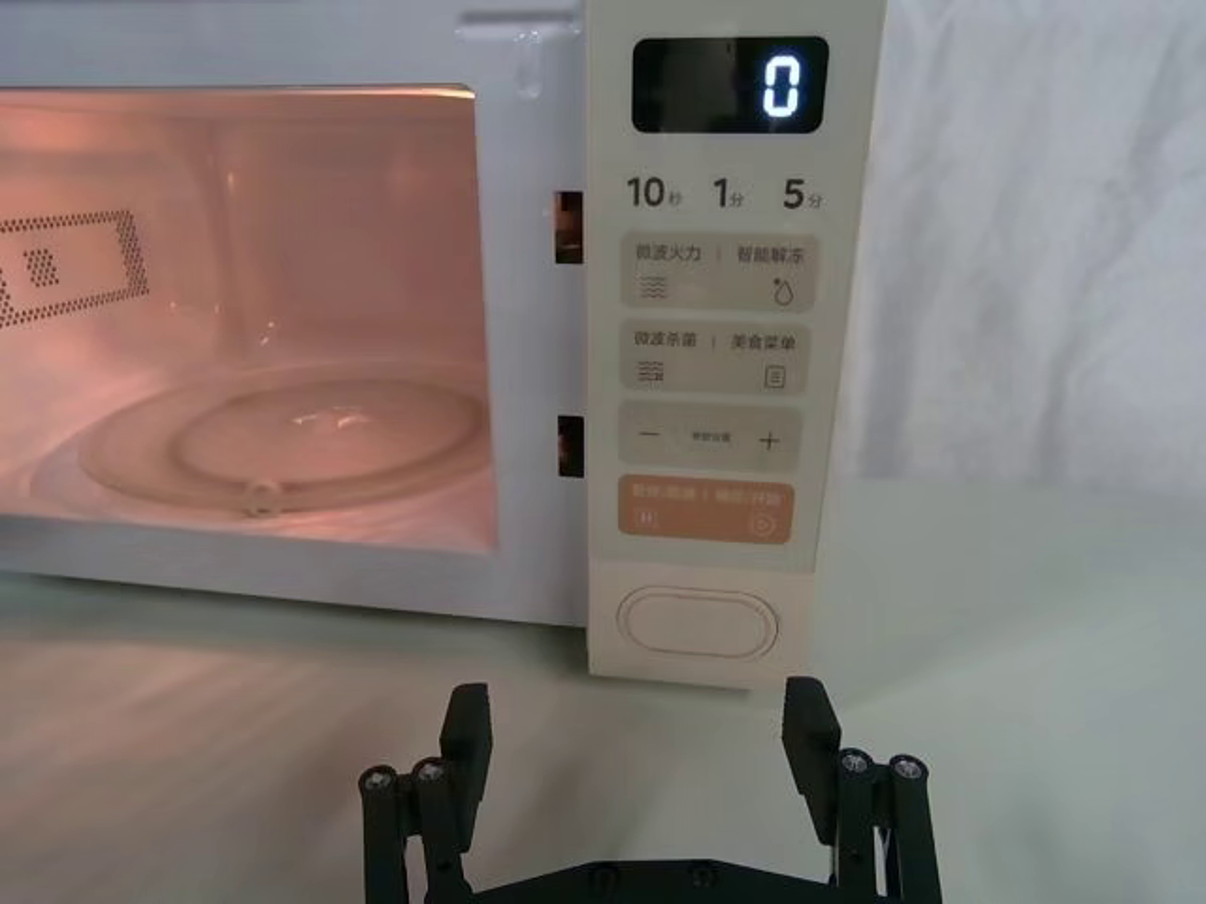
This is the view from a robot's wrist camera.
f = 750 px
camera-to-wide oval button distance ... 27.1 centimeters
the wide oval button real-world length ... 5.7 centimeters
